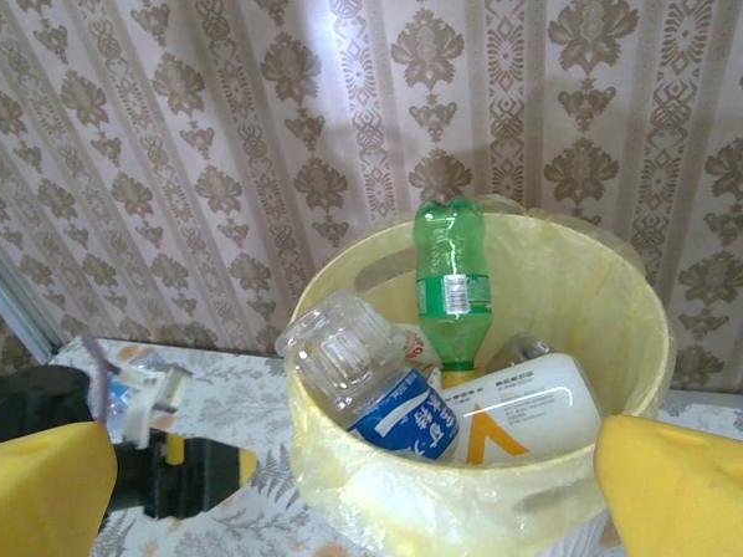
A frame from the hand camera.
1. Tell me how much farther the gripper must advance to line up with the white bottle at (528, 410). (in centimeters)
~17.7 cm
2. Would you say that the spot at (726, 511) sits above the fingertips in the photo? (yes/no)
no
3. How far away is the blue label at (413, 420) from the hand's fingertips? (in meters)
~0.208 m
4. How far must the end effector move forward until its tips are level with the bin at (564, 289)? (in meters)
~0.306 m
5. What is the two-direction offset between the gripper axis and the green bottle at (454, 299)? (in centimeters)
8.4 cm right / 12.0 cm down
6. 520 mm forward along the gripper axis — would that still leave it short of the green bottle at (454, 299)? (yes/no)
no
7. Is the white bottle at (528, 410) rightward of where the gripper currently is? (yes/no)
yes
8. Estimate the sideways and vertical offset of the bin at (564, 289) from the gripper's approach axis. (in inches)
7.6 in right / 5.3 in down
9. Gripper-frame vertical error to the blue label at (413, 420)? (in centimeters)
13.8 cm down
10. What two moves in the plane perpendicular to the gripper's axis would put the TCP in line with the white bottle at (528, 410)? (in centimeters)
11.9 cm right / 15.5 cm down
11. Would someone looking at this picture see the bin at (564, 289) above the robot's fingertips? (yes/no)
yes
